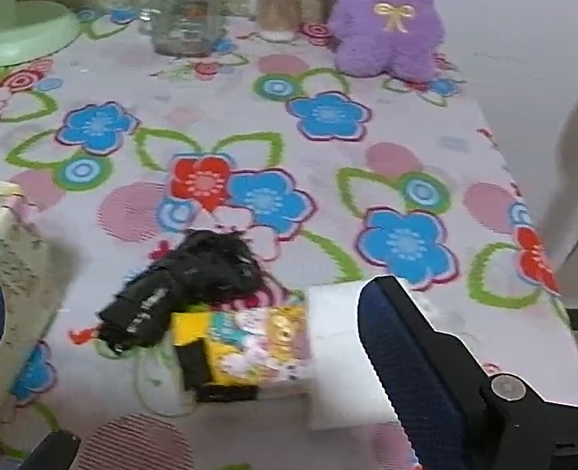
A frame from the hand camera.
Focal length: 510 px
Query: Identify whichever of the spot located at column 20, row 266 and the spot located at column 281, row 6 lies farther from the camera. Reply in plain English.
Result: the spot located at column 281, row 6
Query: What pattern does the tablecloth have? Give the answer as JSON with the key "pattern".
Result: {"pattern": "floral"}
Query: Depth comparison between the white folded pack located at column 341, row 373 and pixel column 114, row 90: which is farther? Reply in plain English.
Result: Pixel column 114, row 90 sits farther back.
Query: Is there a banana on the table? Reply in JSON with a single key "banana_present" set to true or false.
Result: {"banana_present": false}
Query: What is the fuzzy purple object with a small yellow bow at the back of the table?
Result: It looks like a plush toy.
